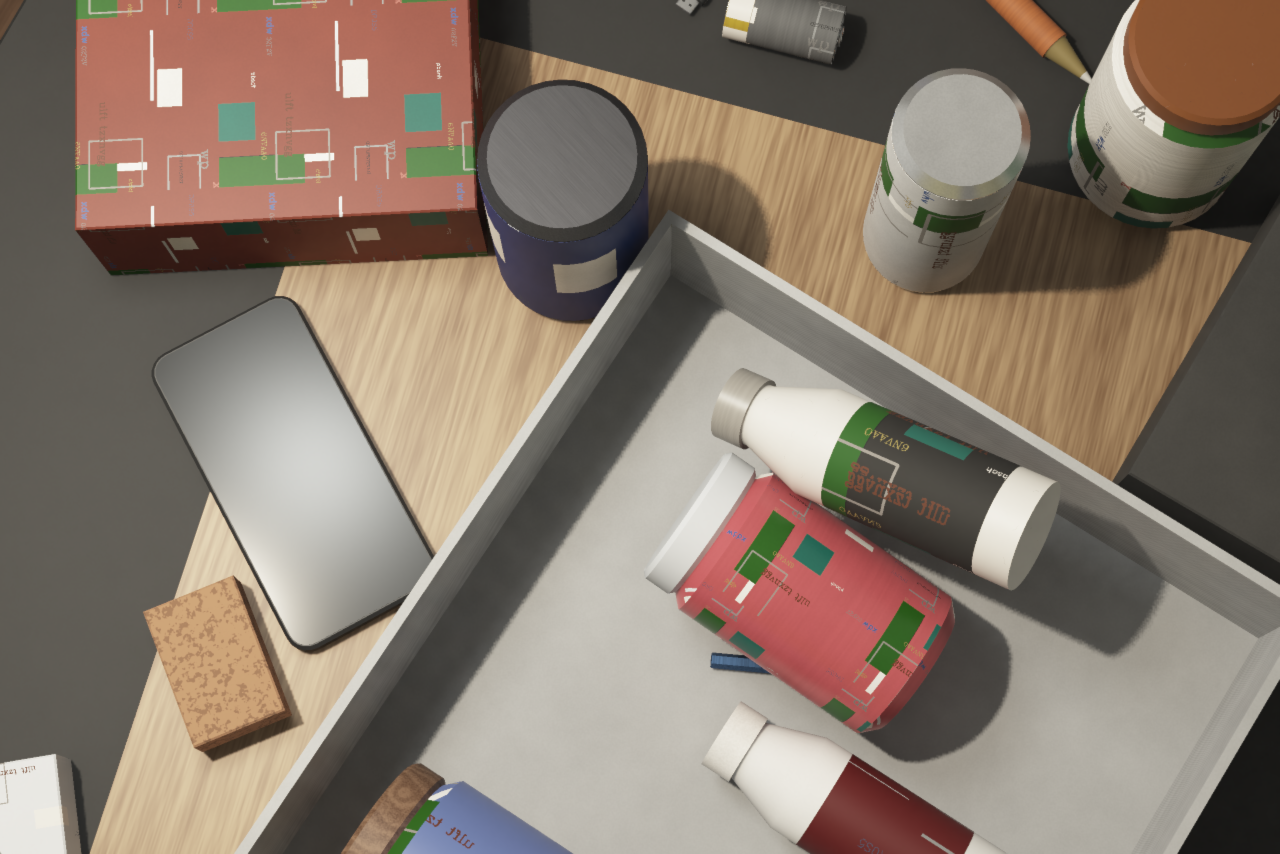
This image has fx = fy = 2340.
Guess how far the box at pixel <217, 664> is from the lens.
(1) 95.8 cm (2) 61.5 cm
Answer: 1
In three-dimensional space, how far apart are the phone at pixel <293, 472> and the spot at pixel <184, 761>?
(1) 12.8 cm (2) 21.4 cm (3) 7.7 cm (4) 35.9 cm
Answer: 1
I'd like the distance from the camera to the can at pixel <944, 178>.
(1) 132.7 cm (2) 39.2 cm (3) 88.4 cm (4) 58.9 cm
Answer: 3
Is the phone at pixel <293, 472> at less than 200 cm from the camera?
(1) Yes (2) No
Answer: 1
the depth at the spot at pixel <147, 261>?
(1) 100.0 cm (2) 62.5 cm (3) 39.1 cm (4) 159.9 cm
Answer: 1
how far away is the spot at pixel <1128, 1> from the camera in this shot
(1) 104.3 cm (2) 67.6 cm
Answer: 1
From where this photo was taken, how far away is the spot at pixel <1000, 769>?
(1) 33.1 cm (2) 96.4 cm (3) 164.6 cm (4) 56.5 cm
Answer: 2
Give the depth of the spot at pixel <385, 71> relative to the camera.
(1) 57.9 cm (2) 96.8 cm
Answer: 2
